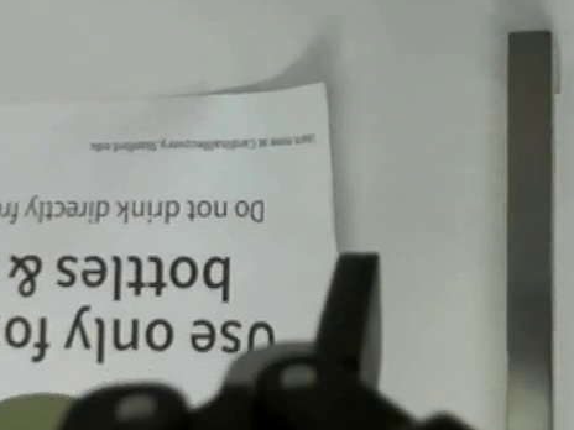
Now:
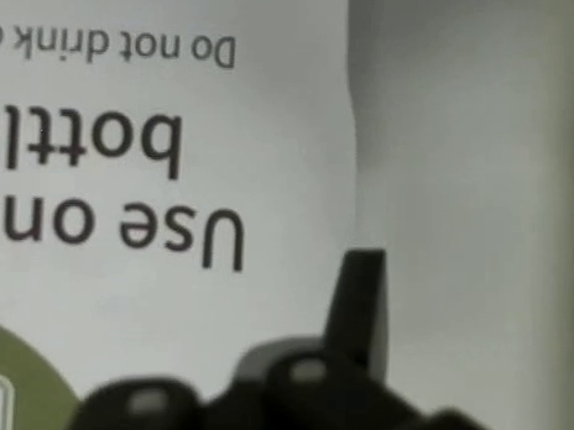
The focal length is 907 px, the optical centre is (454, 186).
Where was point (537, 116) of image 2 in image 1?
[474, 245]
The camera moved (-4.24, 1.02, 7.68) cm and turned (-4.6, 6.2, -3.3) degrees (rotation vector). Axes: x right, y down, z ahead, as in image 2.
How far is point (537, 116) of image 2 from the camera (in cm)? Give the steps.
In image 1: (474, 245)
Lens distortion: small
Corrected for the turn = (474, 245) rotated by (4.6, -6.2, 3.3) degrees = (374, 170)
Parallax in x = 374 - 537 = -163 px
Pixels from centre = 374 - 454 = -80 px
Depth = (focal length * move right - pixels from centre * move ahead) / parallax = (907 * (-4.24) - (-80) * 7.68) / (-163) = (-3845.68 - (-614.4)) / (-163) = -3231.28 / (-163) = 19.8 cm
